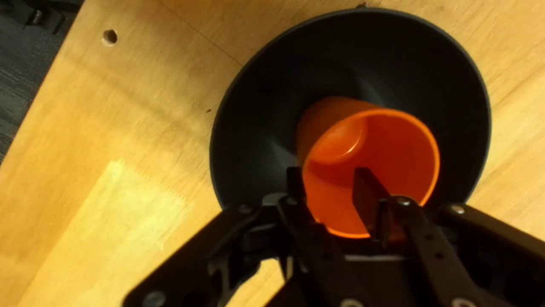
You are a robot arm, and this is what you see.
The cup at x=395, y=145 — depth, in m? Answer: Looks like 0.208 metres.
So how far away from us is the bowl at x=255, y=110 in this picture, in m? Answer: 0.221 metres or so.
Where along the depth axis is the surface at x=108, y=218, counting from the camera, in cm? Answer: Roughly 27.4 centimetres.
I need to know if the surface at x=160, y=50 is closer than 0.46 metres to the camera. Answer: yes
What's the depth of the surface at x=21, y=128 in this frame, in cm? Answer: 24.0 centimetres.
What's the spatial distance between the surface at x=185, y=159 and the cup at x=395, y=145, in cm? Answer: ~16.1 centimetres
